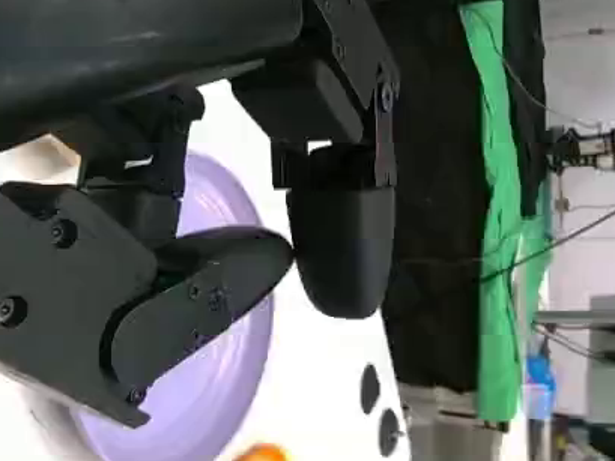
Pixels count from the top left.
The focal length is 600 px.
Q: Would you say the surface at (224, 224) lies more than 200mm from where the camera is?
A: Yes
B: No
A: A
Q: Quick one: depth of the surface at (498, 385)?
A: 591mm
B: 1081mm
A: B
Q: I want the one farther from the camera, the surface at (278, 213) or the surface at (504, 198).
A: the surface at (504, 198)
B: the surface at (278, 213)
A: A
